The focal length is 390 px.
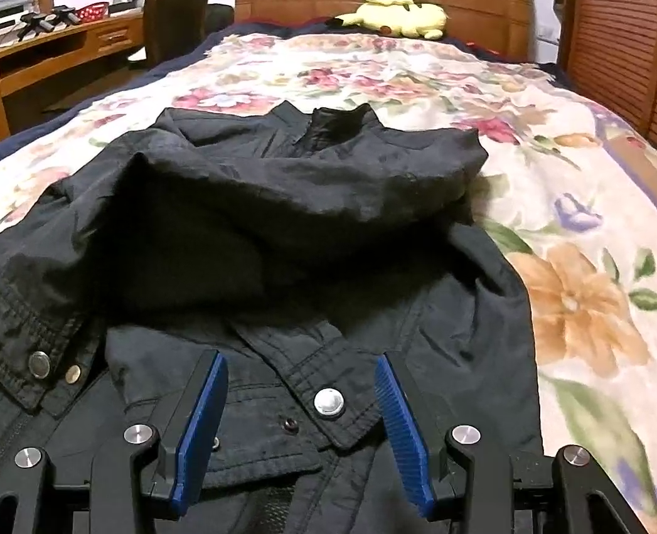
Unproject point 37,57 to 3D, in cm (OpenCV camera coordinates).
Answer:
(-104.0, -77.1, 101.4)

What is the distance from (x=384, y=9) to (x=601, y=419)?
167.3 cm

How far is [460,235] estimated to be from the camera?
0.260 m

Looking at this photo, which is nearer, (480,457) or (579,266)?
(480,457)

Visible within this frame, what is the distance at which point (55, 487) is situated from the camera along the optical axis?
0.058 m

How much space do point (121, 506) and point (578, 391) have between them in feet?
0.672

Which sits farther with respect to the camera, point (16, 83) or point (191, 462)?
point (16, 83)

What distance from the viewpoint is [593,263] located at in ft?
0.873

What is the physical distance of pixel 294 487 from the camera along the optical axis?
15.4 centimetres

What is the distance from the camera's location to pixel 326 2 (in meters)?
1.504

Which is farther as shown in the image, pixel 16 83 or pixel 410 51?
pixel 410 51

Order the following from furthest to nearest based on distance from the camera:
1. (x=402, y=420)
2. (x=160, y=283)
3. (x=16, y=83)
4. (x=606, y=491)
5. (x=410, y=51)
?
(x=410, y=51) → (x=16, y=83) → (x=160, y=283) → (x=402, y=420) → (x=606, y=491)

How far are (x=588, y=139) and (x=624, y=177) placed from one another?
0.384 ft

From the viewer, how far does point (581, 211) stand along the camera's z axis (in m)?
0.329

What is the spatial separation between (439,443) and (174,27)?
150.6 cm

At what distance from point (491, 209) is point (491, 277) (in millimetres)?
106

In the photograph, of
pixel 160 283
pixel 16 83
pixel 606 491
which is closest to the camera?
pixel 606 491

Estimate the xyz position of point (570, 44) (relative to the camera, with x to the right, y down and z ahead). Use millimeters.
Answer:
(979, -871, 1187)

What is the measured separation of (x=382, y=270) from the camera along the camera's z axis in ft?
0.834

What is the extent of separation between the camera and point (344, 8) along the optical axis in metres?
1.507

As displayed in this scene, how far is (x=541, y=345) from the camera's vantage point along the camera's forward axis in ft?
0.657

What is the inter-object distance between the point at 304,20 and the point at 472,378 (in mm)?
1794

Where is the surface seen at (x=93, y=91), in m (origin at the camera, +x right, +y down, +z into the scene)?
(-0.889, -0.676, 1.230)
